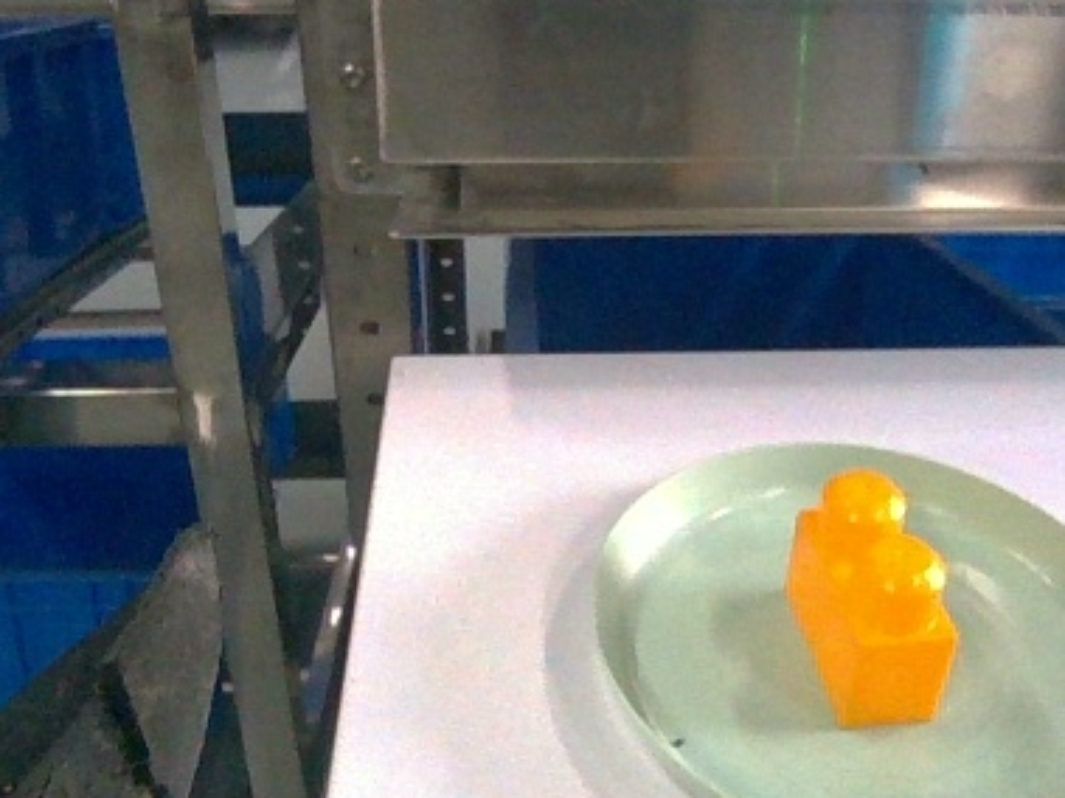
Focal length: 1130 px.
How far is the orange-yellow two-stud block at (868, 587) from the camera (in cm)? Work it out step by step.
Actual size ≈ 7.8 cm
Endpoints: (853, 471), (886, 724)
Size in pixels = √((886 - 853)² + (724 - 471)²) = 255 px
Depth = focal length × actual size / size in pixels = 1130 × 7.8 / 255 = 34.6 cm
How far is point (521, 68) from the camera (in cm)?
43.9
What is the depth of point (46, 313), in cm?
74.8
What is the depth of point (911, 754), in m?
0.327
